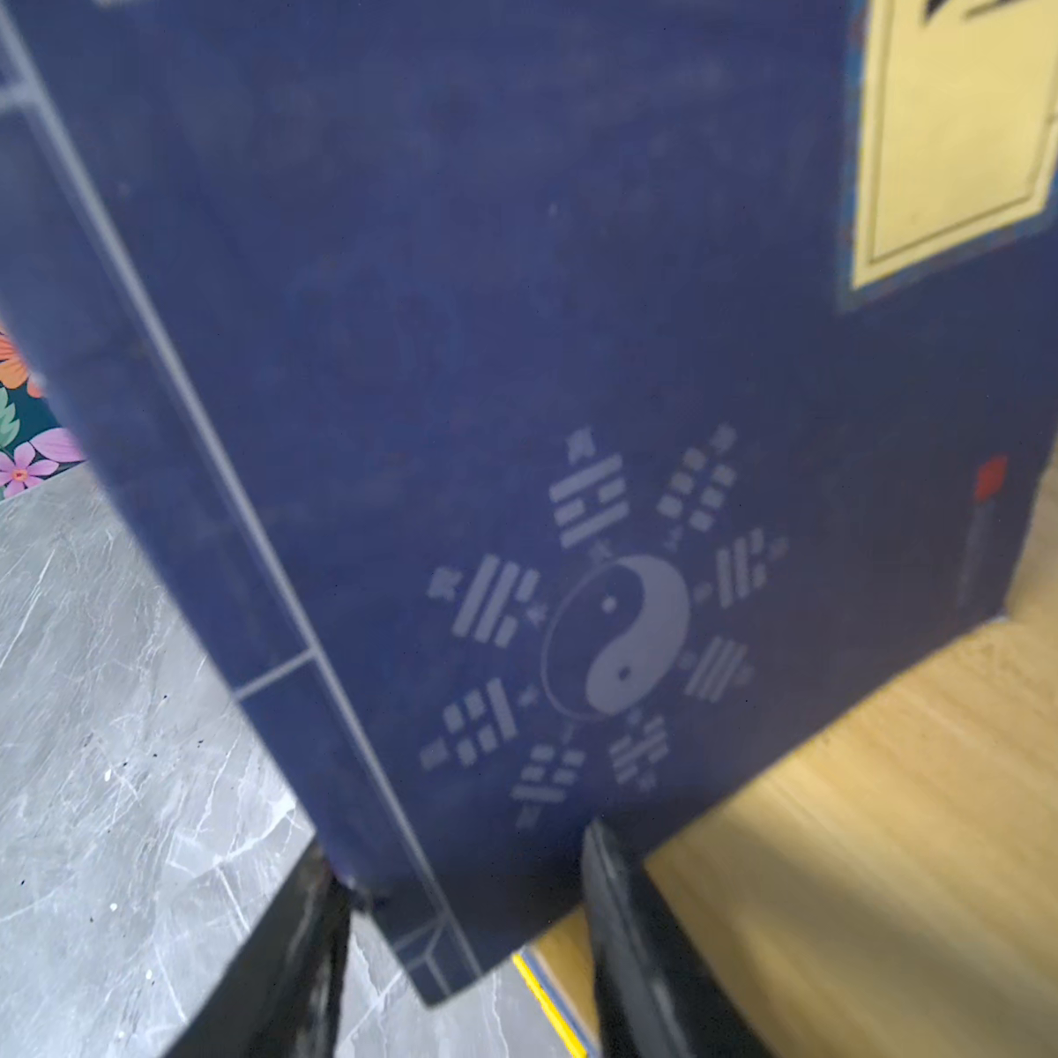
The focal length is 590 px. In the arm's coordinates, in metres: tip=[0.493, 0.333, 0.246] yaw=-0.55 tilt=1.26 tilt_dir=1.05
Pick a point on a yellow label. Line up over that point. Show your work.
Yellow label: pixel (971, 68)
Spot straight below the gripper: (452, 849)
Gap right in the image ≈ 0.070 m
Gap up in the image ≈ 0.054 m
Image right, in the arm's axes = (cos(yaw), sin(yaw)) = (cos(-0.55), sin(-0.55)) = (0.853, -0.523)
Image up, in the arm's axes = (-sin(yaw), cos(yaw)) = (0.523, 0.853)
Move = gap right · image right + gap up · image up = 0.070 · (0.853, -0.523) + 0.054 · (0.523, 0.853) = (0.088, 0.009) m
Goal = tip + move = (0.493, 0.333) + (0.088, 0.009) = (0.581, 0.342) m
Length of the move = √(0.088² + 0.009²) = 0.088 m
Already lined up (within 0.02 m)? 0.088 ≥ 0.02, so no
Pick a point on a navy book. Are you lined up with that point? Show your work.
Navy book: pixel (554, 336)
Spot straight below the gripper: (452, 849)
Gap right in the image ≈ 0.017 m
Gap up in the image ≈ 0.028 m
Image right, in the arm's axes = (cos(yaw), sin(yaw)) = (cos(-0.55), sin(-0.55)) = (0.853, -0.523)
Image up, in the arm's axes = (-sin(yaw), cos(yaw)) = (0.523, 0.853)
Move = gap right · image right + gap up · image up = 0.017 · (0.853, -0.523) + 0.028 · (0.523, 0.853) = (0.029, 0.015) m
Goal = tip + move = (0.493, 0.333) + (0.029, 0.015) = (0.522, 0.348) m
Length of the move = √(0.029² + 0.015²) = 0.033 m
Lined up (within 0.02 m)? 0.033 ≥ 0.02, so no
